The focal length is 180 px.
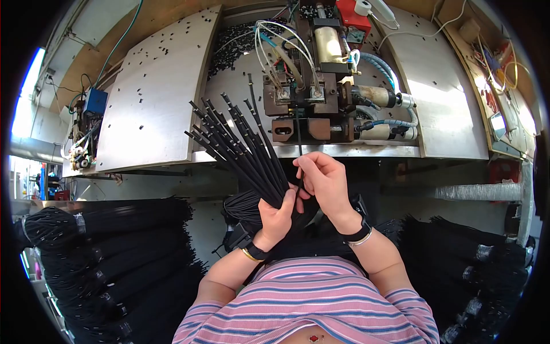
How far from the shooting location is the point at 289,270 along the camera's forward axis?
1.118 ft

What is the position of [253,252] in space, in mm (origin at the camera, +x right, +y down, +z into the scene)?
(-52, 154, 330)

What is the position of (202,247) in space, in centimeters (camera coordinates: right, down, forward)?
(-54.4, 50.3, 108.2)

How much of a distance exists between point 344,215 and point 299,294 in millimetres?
144

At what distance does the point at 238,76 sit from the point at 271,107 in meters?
0.285

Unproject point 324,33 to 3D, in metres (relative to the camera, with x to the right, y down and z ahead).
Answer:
(0.084, -0.266, 0.241)

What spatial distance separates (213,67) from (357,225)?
58.9 cm

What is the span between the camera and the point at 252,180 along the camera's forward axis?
0.244 meters

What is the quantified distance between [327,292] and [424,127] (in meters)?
0.390

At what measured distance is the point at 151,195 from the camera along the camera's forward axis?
1.208 m

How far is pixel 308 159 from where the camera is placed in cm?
27.4

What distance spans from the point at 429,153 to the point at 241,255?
0.470 meters

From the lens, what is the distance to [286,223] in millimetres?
307

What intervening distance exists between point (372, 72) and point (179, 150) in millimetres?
565

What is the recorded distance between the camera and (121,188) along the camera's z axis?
1.195 meters

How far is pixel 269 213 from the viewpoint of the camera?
0.998 ft

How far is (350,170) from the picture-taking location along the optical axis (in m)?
0.585

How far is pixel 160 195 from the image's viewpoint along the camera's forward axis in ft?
3.890
